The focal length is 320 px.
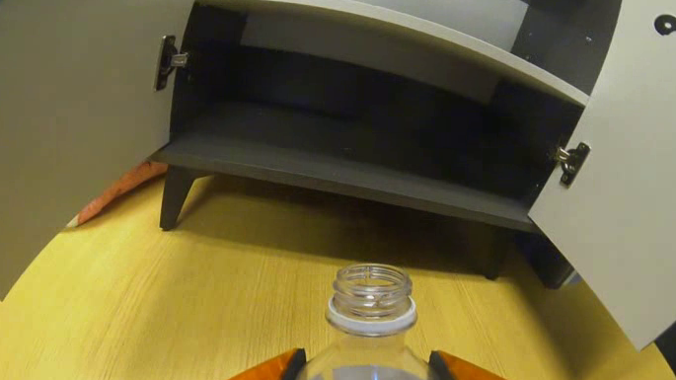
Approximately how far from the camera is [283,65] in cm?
50.2

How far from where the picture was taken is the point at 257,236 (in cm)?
36.9

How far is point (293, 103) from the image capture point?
0.525 m

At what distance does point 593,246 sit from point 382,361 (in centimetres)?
26.4

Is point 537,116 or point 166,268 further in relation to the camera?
point 537,116

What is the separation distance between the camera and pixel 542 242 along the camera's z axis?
413mm

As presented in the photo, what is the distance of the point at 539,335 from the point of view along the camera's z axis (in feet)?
0.937

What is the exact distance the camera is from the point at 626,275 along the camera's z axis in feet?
0.577

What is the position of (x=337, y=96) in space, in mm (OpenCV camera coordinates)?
(-5, -185, 527)

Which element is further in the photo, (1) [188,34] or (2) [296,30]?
(2) [296,30]

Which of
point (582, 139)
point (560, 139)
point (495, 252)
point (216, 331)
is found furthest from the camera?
point (495, 252)

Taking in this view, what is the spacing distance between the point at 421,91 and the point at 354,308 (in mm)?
516

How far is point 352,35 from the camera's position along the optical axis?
48.0 cm

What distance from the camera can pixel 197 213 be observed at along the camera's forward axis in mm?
386

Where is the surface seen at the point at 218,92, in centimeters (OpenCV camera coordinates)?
(-19.6, -18.4, 46.9)

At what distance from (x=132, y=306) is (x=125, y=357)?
2.46 inches

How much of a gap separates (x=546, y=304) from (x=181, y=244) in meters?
0.482

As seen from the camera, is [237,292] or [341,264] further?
[341,264]

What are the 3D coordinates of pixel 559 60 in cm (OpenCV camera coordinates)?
(32.4, -24.0, 35.7)

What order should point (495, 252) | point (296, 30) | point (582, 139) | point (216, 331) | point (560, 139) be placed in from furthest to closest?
point (296, 30) → point (495, 252) → point (560, 139) → point (582, 139) → point (216, 331)

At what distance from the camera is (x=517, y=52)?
48.2 cm

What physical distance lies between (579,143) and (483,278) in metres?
0.234

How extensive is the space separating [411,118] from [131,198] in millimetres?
480
